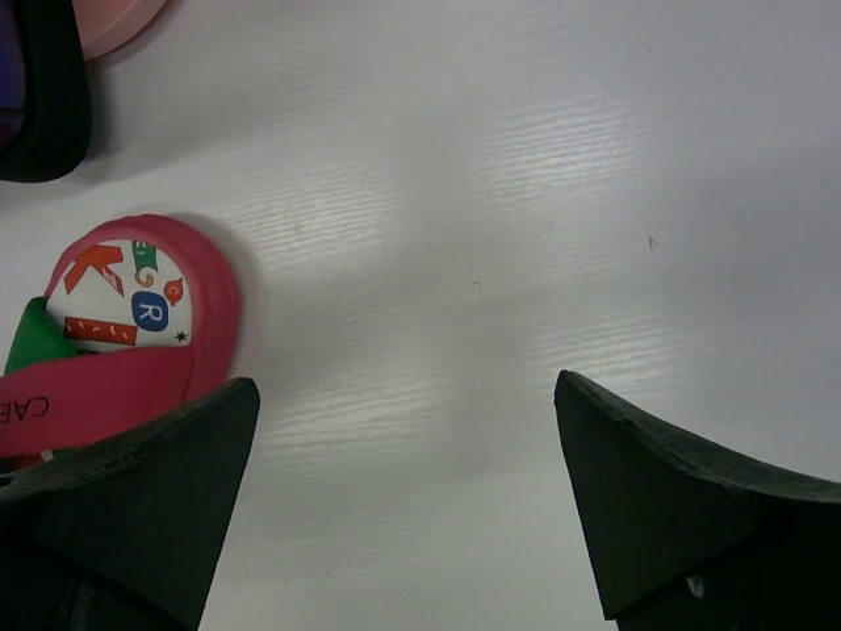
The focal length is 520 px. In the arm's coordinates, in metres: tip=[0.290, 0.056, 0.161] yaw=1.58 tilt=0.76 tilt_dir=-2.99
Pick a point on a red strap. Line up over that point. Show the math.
Red strap: pixel (62, 404)
Going straight down, the gripper lands at: (447, 322)
Offset right in the picture ~ -0.174 m
Offset up in the picture ~ -0.029 m
Picture right, in the arm's axes = (cos(yaw), sin(yaw)) = (cos(1.58), sin(1.58)) = (-0.009, 1.000)
Picture up, in the arm's axes = (-sin(yaw), cos(yaw)) = (-1.000, -0.009)
Move = offset right * picture right + offset up * picture up = -0.174 * (-0.009, 1.000) + (-0.029) * (-1.000, -0.009) = (0.031, -0.174) m
New position = tip + move = (0.290, 0.056) + (0.031, -0.174) = (0.321, -0.118) m
Distance to move = sqrt(0.031**2 + (-0.174)**2) = 0.177 m
Lined up to begin with (within 0.02 m)? 0.177 >= 0.02, so no
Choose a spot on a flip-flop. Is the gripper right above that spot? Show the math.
Flip-flop: pixel (126, 338)
Going straight down, the gripper lands at: (447, 322)
Offset right in the picture ~ -0.163 m
Offset up in the picture ~ -0.003 m
Picture right, in the arm's axes = (cos(yaw), sin(yaw)) = (cos(1.58), sin(1.58)) = (-0.009, 1.000)
Picture up, in the arm's axes = (-sin(yaw), cos(yaw)) = (-1.000, -0.009)
Move = offset right * picture right + offset up * picture up = -0.163 * (-0.009, 1.000) + (-0.003) * (-1.000, -0.009) = (0.004, -0.163) m
New position = tip + move = (0.290, 0.056) + (0.004, -0.163) = (0.294, -0.107) m
Distance to move = sqrt(0.004**2 + (-0.163)**2) = 0.163 m
Lined up (within 0.02 m)? 0.163 >= 0.02, so no
